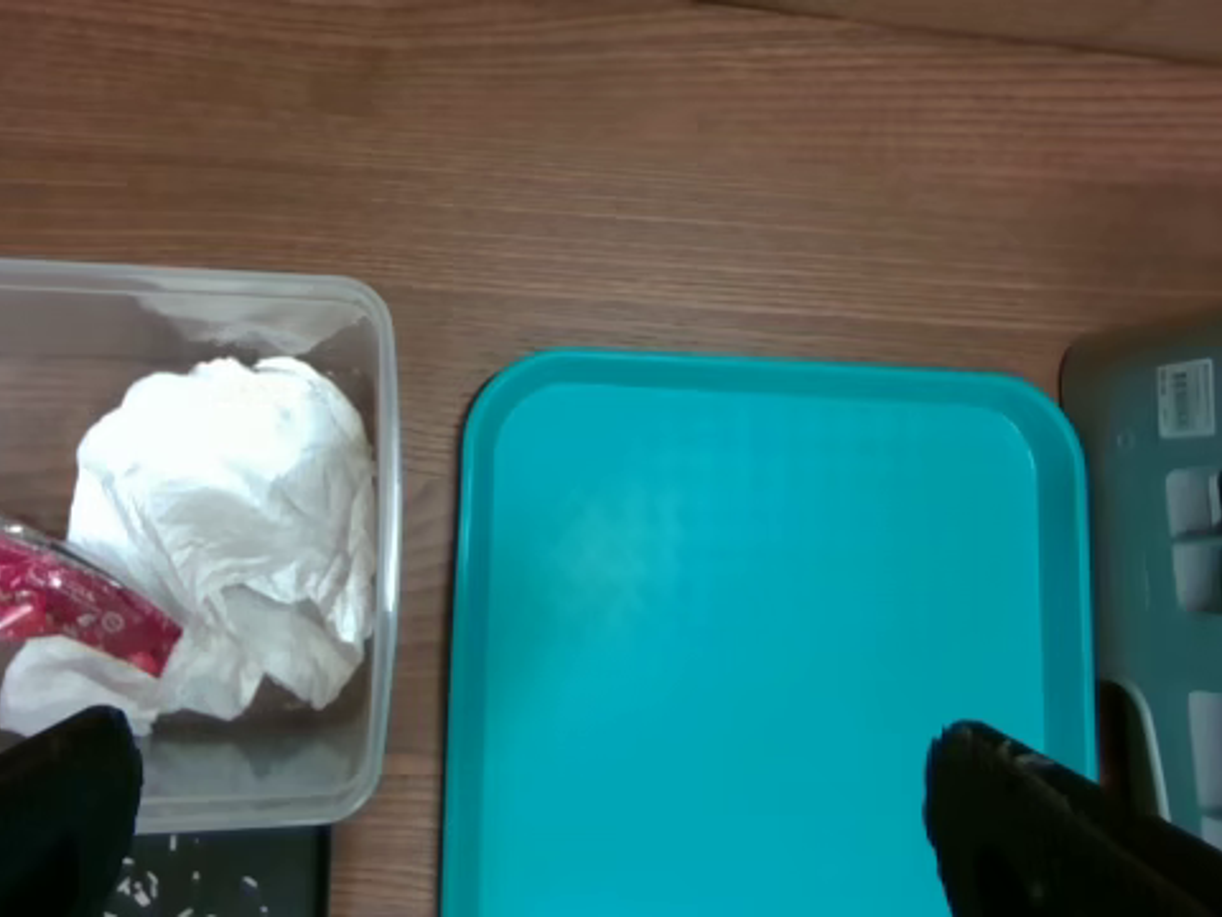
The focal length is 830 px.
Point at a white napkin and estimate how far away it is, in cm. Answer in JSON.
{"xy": [225, 482], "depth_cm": 34.6}
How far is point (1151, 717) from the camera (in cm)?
37.8
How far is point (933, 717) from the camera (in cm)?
39.5
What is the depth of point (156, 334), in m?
0.35
